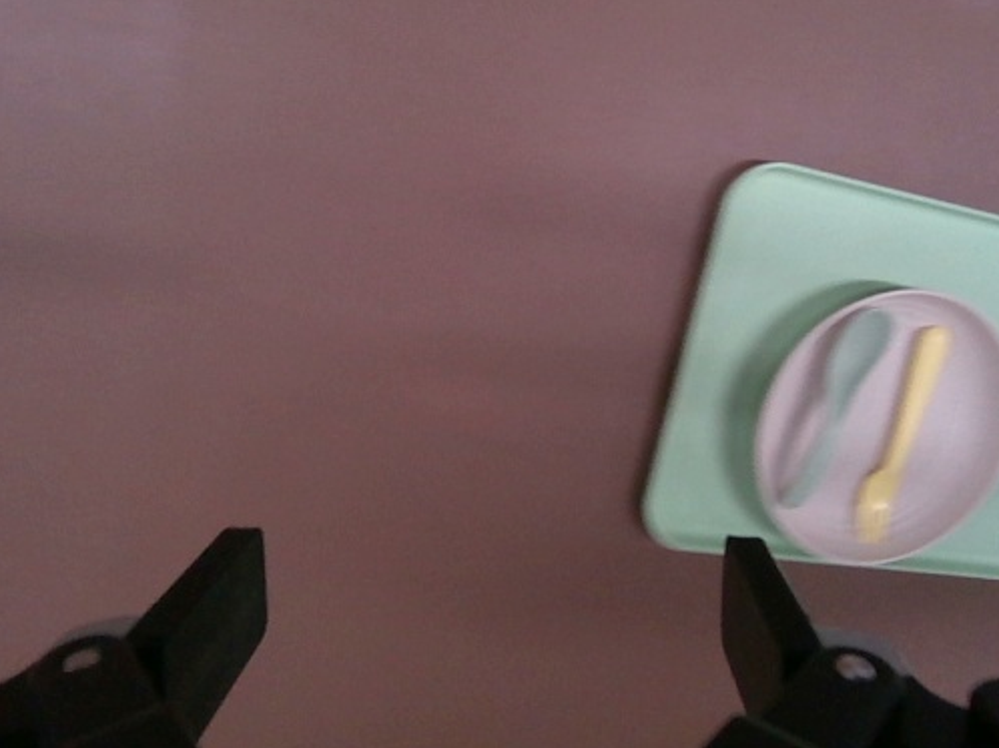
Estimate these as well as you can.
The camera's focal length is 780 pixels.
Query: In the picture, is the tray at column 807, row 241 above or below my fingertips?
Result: above
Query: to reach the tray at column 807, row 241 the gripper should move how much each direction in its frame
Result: 183 millimeters to the right, 60 millimeters up and 352 millimeters forward
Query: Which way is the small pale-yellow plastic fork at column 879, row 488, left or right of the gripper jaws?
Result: right
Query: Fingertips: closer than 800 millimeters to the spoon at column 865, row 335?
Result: yep
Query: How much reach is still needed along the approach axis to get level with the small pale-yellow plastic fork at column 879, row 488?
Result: approx. 363 millimeters
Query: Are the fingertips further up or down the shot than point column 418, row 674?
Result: up
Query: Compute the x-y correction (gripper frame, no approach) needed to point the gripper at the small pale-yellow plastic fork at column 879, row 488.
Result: 242 millimeters to the right and 110 millimeters down
